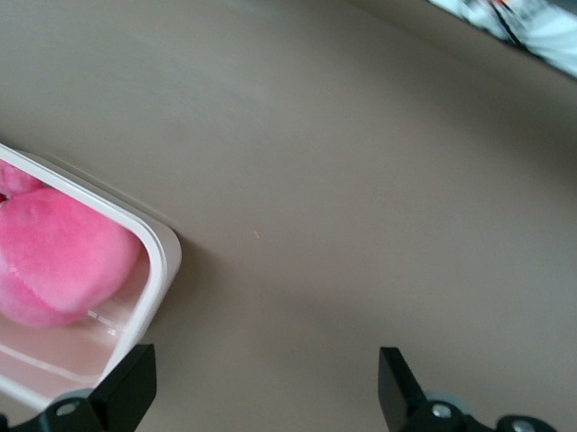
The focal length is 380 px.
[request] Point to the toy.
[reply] (53, 260)
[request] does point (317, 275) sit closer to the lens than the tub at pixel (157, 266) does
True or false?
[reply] False.
